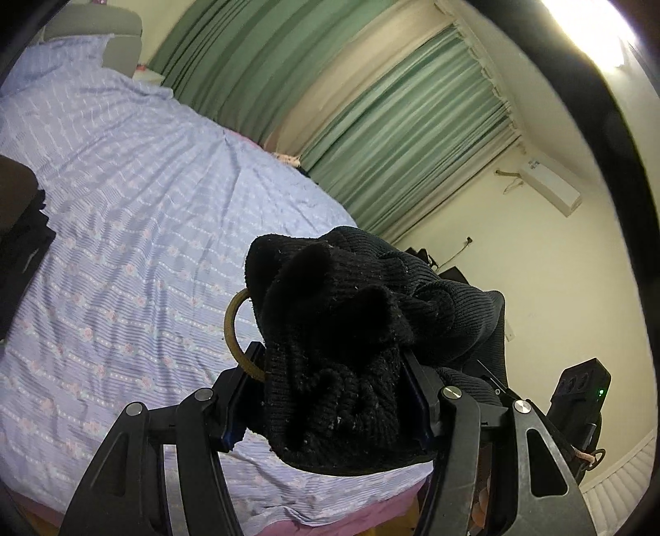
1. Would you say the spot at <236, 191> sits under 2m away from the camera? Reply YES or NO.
YES.
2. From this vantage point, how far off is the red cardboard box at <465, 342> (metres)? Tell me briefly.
There isn't a red cardboard box in this view.
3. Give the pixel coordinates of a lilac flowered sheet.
<123, 205>
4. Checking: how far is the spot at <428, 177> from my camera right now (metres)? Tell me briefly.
Looks like 2.38m.
